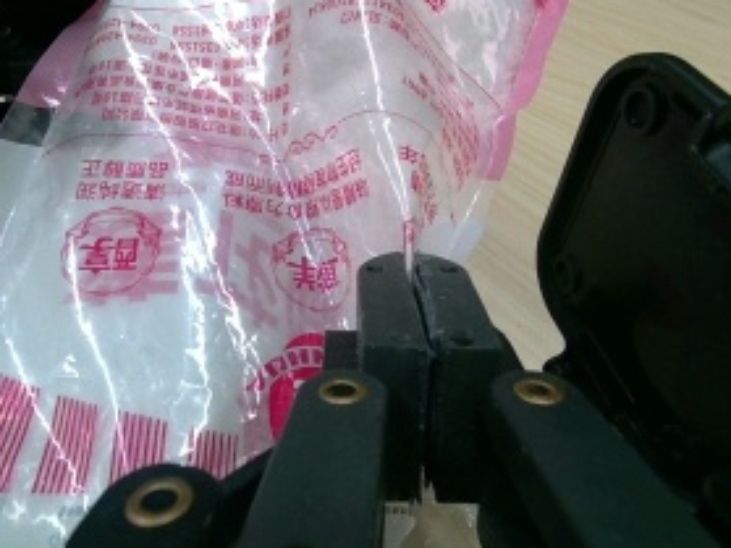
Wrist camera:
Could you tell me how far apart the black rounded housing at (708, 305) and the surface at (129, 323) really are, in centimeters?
around 13.1 centimeters
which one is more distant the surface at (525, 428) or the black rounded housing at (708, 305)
the black rounded housing at (708, 305)
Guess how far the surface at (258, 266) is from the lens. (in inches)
around 6.2 inches
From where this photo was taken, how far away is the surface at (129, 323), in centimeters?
around 14.6 centimeters
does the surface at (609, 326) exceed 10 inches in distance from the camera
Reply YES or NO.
NO
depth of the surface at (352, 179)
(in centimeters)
around 16.2 centimeters
